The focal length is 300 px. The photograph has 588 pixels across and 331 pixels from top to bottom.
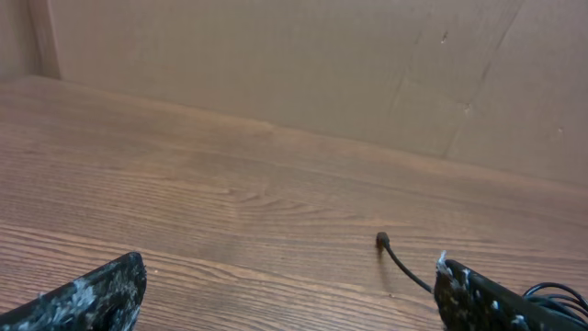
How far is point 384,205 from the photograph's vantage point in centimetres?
43.4

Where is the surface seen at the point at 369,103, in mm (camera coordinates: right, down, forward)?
(146, -124, 585)

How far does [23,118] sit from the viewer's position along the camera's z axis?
452 millimetres

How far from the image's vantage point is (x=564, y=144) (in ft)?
1.99

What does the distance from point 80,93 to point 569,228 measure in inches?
35.09

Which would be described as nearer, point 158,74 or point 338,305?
point 338,305

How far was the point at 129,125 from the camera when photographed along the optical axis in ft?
1.62

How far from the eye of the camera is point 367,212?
0.41 meters

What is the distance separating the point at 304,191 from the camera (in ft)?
1.40

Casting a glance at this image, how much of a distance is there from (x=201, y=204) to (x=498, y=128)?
0.59m

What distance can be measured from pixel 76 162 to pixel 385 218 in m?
0.42

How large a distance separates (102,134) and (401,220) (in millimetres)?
463

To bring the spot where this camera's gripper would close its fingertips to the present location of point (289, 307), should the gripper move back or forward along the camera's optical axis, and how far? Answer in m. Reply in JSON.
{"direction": "forward", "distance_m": 0.173}

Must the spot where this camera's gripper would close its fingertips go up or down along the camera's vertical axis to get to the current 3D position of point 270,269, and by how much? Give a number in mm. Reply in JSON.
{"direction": "down", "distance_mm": 70}

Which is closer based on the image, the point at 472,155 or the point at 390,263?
the point at 390,263

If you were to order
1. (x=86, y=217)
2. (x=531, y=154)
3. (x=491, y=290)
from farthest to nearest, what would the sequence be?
(x=531, y=154), (x=86, y=217), (x=491, y=290)

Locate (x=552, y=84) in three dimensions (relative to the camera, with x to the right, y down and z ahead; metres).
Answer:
(0.480, -0.153, 0.550)

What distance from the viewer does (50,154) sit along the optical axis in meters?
0.39

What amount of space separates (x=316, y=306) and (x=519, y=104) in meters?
0.57

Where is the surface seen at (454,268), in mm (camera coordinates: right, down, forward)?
(46, 29, 85)

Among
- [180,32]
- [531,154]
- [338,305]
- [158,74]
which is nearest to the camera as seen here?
[338,305]

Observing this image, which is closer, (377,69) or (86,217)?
(86,217)

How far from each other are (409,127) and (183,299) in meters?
0.52

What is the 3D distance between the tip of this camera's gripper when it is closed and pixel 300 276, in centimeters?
21.7

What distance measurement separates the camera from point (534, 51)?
526 mm

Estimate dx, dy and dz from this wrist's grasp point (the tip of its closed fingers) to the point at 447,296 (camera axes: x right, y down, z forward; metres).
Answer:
(0.046, 0.005, -0.007)

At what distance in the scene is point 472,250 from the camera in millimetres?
384
